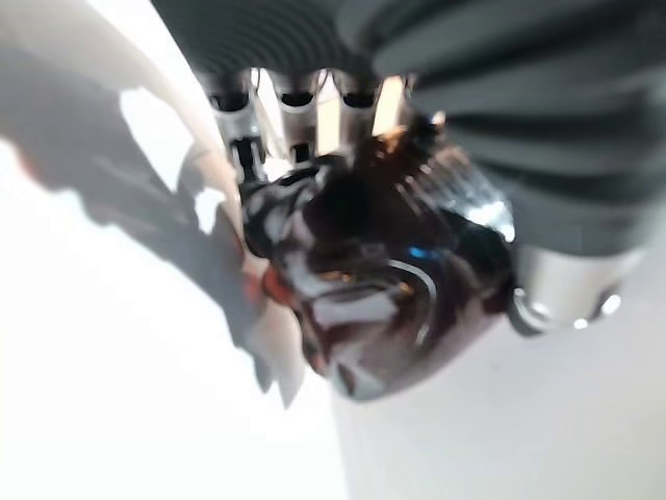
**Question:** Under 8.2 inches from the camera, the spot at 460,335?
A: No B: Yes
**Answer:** B: Yes

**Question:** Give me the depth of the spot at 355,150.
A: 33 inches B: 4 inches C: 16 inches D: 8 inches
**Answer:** B: 4 inches

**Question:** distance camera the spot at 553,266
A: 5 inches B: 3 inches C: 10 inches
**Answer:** B: 3 inches

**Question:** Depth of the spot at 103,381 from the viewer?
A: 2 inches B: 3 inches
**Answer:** B: 3 inches

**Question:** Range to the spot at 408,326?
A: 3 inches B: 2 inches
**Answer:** A: 3 inches

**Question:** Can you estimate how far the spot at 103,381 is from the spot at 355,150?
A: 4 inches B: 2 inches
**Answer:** A: 4 inches

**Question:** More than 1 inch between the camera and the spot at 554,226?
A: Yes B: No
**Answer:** A: Yes

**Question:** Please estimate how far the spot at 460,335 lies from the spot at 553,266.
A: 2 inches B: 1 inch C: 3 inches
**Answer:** B: 1 inch

